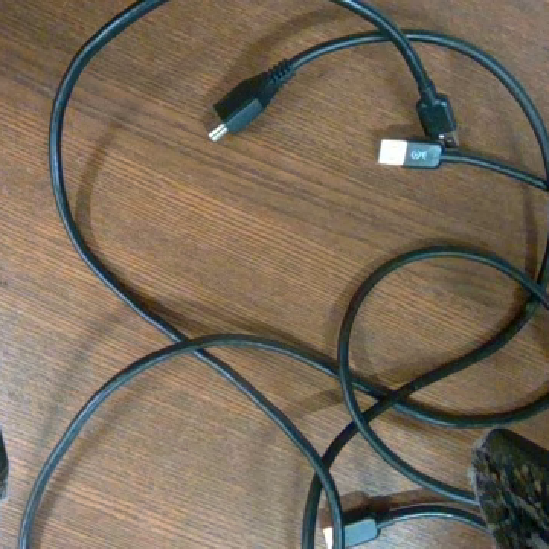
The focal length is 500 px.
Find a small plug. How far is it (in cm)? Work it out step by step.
Location: (240, 107)
Endpoints: (209, 133), (289, 65)
Apparent size = sqrt((289 - 209)^2 + (133 - 65)^2) = 105 px
Real size ≈ 5.2 cm
Distance from the camera = focal length * real size / apparent size = 500 * 5.2 / 105 = 24.8 cm
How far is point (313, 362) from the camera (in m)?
0.251
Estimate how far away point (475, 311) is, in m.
0.258
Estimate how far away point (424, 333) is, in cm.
25.7
